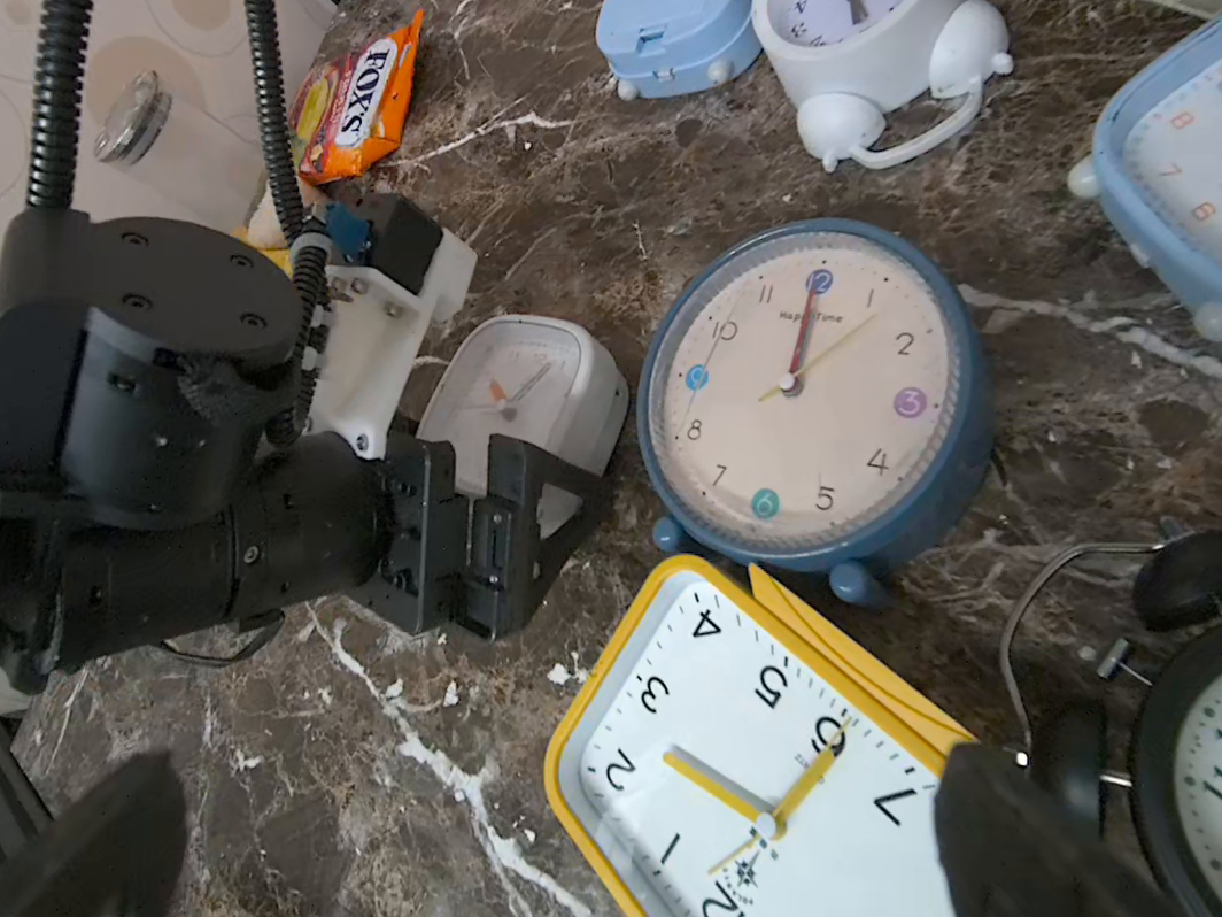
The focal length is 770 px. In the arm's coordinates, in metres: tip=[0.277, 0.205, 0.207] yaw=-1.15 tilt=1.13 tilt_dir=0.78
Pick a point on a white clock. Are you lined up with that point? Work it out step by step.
White clock: at (878, 28)
Spot straight below the gripper: (956, 834)
Gap right in the image ≈ 0.046 m (as if seen from straight overhead; perspective puts the point's pixel left of the landing spot)
Gap up in the image ≈ 0.258 m
Image right, in the arm's axes = (cos(yaw), sin(yaw)) = (cos(-1.15), sin(-1.15)) = (0.408, -0.913)
Image up, in the arm's axes = (-sin(yaw), cos(yaw)) = (0.913, 0.408)
Move = gap right * image right + gap up * image up = 0.046 * (0.408, -0.913) + 0.258 * (0.913, 0.408) = (0.254, 0.063) m
Goal = tip + move = (0.277, 0.205) + (0.254, 0.063) = (0.531, 0.268) m
Length of the move = sqrt(0.254^2 + 0.063^2) = 0.262 m
Lined up (within 0.02 m)? 0.262 >= 0.02, so no
